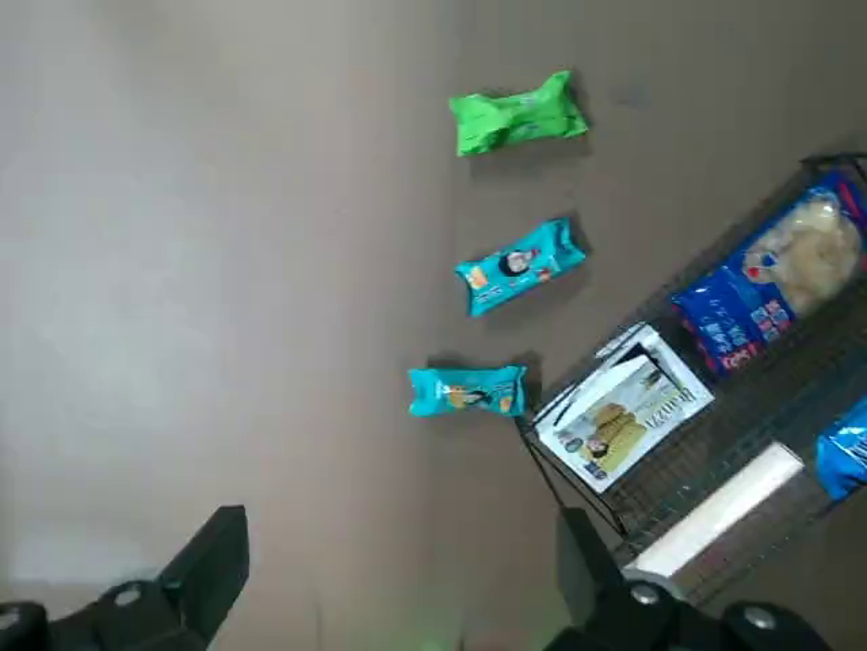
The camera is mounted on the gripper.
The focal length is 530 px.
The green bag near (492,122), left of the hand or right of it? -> right
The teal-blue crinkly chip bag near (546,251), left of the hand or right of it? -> right
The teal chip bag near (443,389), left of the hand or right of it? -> right
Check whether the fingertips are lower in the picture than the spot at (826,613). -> no
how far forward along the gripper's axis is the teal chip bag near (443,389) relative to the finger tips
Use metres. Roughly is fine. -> 0.39
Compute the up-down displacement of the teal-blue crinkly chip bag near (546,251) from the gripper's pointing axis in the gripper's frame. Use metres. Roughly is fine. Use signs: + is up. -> +0.09
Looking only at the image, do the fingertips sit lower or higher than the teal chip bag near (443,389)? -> lower
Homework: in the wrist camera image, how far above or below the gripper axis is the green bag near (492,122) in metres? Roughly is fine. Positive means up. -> +0.21
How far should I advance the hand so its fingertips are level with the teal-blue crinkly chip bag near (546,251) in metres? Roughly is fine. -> 0.38
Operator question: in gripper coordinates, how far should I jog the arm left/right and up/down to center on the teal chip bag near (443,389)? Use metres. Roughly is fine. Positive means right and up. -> [+0.02, -0.05]
